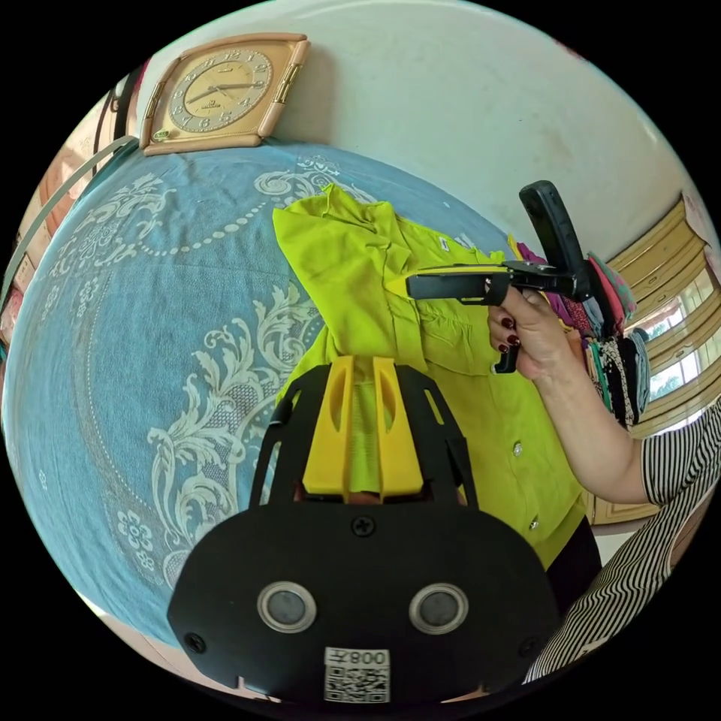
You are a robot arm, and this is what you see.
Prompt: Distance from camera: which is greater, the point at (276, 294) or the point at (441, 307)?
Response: the point at (441, 307)

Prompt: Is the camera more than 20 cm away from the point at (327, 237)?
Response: yes

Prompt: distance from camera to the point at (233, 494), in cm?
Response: about 21.4 cm

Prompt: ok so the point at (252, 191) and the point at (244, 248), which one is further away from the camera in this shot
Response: the point at (252, 191)

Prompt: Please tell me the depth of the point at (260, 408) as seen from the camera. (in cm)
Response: about 27.1 cm

